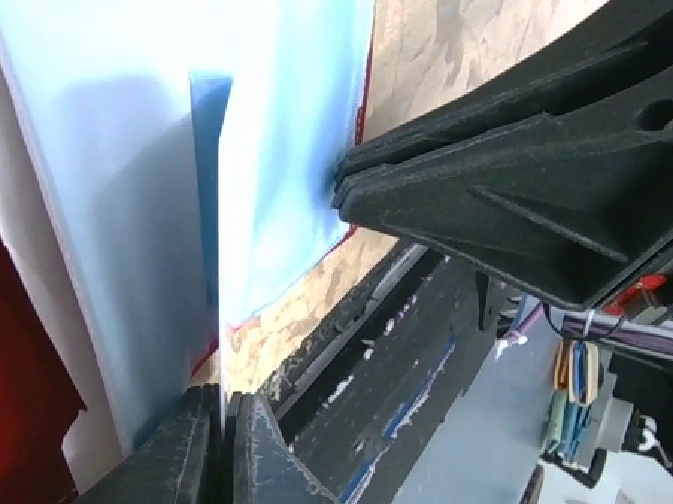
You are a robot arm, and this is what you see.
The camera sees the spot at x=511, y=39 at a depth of 14 inches.
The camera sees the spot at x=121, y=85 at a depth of 4 inches.
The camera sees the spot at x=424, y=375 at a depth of 14 inches.
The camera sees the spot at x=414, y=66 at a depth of 10 inches.
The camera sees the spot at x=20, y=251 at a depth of 4 inches.
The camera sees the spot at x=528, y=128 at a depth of 7 inches.
